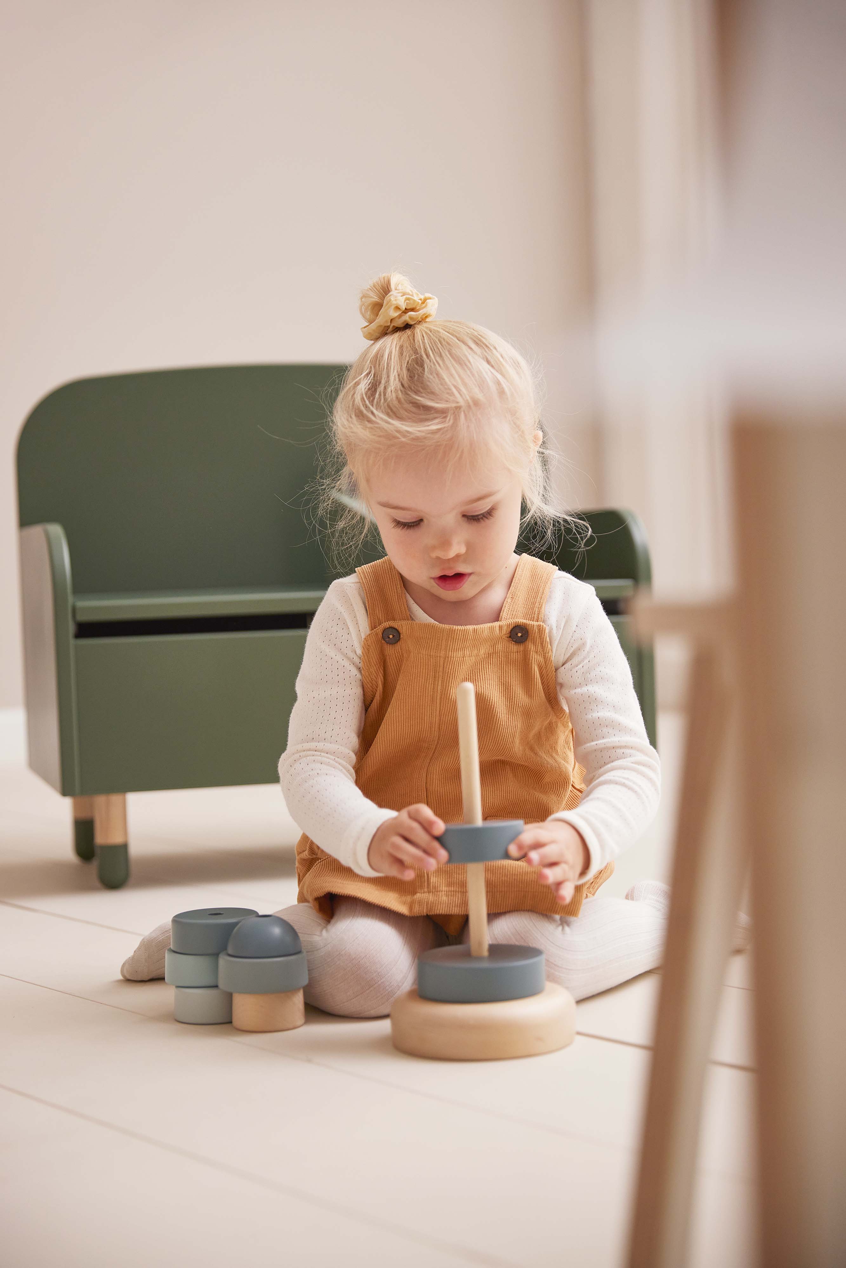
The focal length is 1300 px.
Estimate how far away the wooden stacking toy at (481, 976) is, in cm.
85.7
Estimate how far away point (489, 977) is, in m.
0.863
